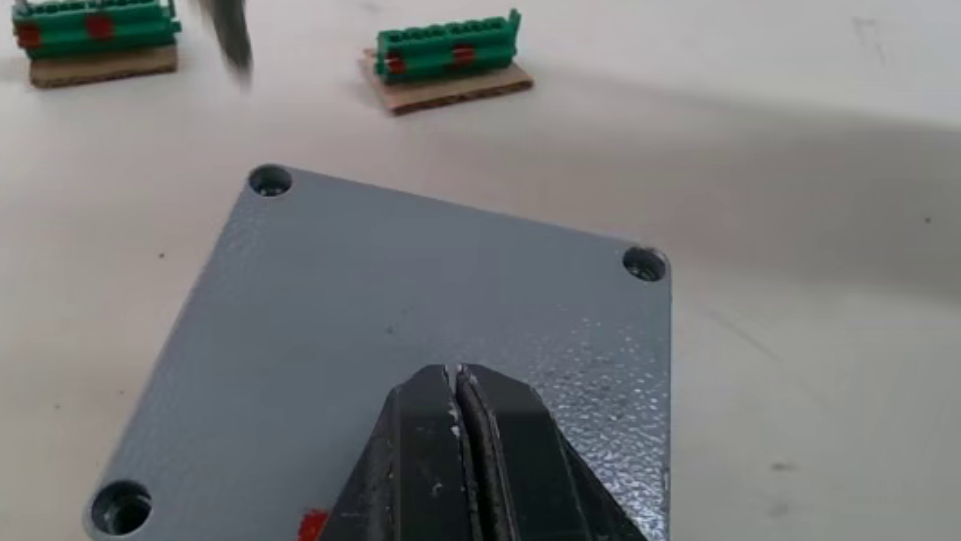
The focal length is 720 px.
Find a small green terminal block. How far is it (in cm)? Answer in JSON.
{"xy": [462, 45], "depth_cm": 22.7}
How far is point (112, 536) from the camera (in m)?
0.09
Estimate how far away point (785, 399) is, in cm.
17.6
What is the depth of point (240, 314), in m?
0.11
